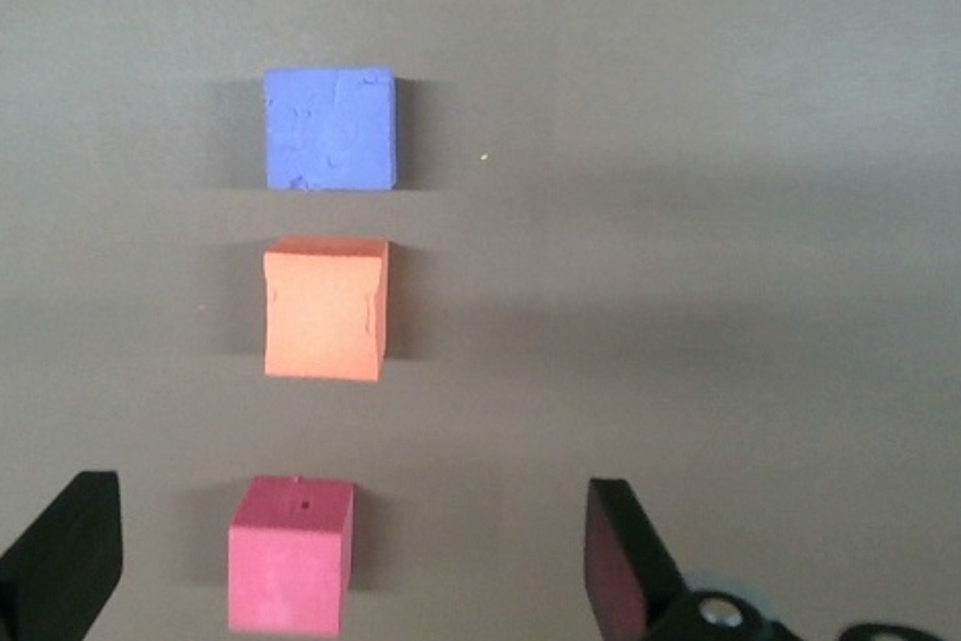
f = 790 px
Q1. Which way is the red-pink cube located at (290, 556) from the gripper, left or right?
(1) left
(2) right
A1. (1)

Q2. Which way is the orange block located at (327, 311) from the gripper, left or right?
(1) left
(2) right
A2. (1)

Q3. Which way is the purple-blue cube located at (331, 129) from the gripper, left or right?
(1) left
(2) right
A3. (1)

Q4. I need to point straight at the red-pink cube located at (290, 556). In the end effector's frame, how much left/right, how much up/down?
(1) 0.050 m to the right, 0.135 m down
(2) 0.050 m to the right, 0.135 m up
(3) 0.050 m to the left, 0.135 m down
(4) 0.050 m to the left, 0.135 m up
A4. (3)

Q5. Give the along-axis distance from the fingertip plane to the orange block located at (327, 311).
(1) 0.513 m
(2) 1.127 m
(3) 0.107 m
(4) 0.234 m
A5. (4)

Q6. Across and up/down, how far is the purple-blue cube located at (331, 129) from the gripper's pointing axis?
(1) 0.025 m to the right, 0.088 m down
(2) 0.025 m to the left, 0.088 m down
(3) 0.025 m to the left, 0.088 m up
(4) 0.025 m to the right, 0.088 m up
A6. (3)

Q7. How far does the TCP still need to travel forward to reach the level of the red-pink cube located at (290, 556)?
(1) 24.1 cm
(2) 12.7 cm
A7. (1)

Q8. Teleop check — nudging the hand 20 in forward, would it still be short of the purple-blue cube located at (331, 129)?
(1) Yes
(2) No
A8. (2)

